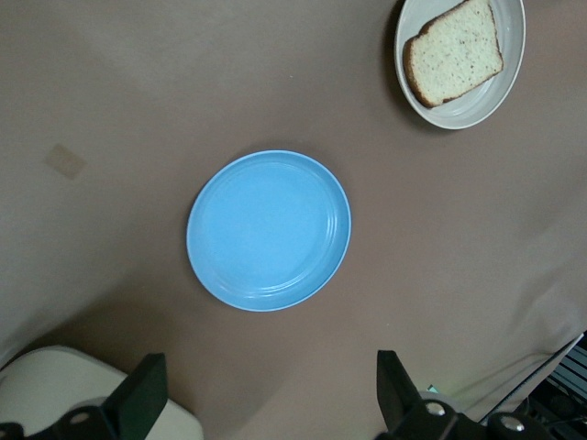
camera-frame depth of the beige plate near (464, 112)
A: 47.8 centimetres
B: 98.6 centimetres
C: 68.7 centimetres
A
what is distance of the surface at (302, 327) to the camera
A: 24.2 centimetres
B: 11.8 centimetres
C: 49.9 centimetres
C
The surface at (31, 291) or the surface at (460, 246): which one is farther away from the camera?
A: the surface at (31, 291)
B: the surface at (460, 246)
B
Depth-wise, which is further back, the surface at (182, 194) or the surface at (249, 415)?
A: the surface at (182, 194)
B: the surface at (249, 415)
B
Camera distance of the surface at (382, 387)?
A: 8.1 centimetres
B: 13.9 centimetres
B
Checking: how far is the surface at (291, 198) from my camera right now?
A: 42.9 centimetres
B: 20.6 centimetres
A
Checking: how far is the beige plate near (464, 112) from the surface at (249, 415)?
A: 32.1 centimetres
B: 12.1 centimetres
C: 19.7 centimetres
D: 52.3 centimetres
D
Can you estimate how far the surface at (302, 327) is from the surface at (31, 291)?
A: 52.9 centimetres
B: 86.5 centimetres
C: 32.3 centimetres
C
